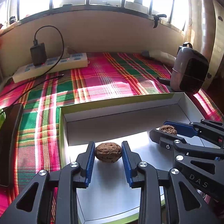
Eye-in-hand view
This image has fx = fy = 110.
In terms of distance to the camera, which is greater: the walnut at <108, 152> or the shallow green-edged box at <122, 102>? shallow green-edged box
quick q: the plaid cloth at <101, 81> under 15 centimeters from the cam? no
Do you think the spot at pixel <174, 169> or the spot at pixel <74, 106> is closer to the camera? spot at pixel <174, 169>
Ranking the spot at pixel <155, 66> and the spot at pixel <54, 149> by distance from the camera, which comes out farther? spot at pixel <155, 66>
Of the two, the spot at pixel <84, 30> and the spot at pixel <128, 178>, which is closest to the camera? spot at pixel <128, 178>
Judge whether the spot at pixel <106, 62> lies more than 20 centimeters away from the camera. yes
